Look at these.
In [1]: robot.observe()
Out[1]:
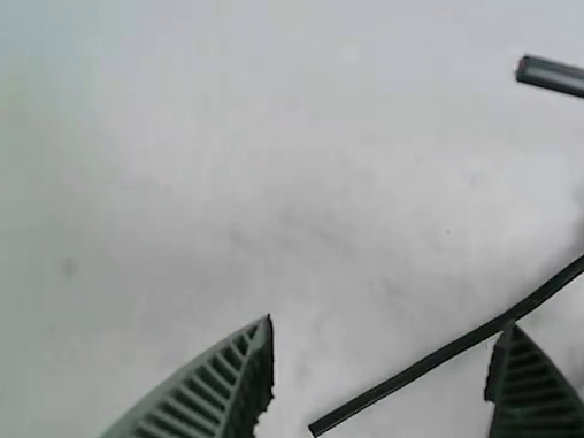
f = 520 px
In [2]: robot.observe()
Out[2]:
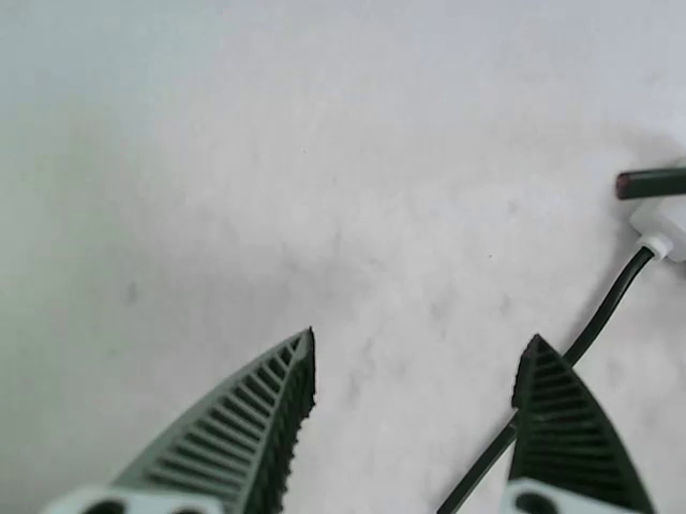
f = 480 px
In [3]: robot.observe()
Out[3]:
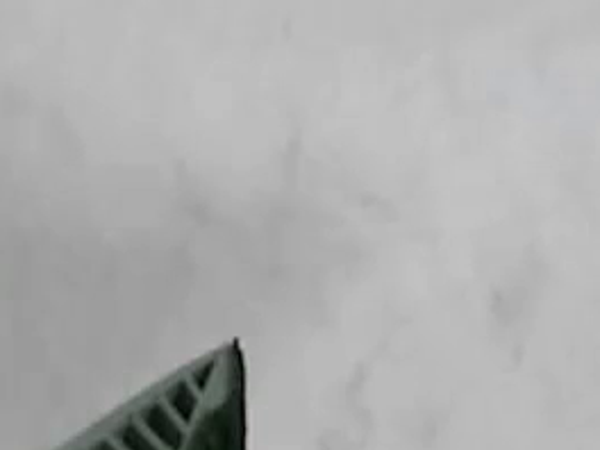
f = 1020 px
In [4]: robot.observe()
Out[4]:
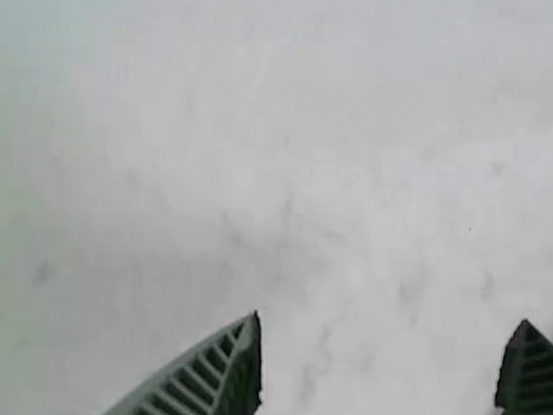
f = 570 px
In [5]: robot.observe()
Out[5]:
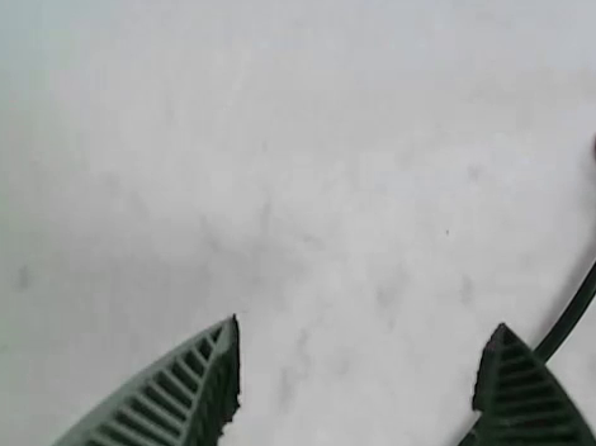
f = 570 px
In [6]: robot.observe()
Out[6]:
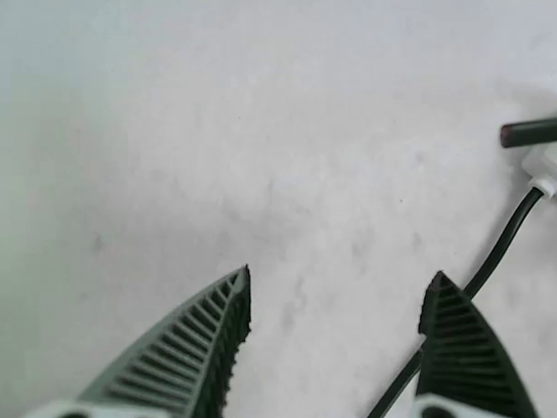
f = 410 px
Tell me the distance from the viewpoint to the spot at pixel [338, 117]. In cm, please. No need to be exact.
About 22 cm
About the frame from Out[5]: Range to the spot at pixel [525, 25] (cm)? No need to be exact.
About 24 cm
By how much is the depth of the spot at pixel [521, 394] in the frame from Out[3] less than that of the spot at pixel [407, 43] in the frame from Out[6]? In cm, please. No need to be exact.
4 cm
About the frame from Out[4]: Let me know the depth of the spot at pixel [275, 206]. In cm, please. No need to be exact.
About 22 cm
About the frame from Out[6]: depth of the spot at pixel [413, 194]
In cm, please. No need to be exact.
About 21 cm
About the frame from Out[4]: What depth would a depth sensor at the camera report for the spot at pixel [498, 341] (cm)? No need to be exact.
About 20 cm
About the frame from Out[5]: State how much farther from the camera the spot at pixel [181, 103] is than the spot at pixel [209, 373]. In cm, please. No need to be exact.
About 13 cm
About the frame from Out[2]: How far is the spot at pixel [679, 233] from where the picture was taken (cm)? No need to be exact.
About 19 cm
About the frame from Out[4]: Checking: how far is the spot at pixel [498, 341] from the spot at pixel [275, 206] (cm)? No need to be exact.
About 9 cm
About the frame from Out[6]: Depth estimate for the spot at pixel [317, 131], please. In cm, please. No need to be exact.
About 22 cm
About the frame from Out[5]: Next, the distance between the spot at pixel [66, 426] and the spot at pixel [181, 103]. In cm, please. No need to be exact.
About 13 cm
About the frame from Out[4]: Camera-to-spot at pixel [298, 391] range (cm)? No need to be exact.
About 19 cm
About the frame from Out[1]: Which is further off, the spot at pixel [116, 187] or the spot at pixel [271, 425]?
The spot at pixel [116, 187]
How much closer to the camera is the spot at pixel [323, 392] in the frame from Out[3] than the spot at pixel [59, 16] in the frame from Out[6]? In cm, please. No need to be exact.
5 cm
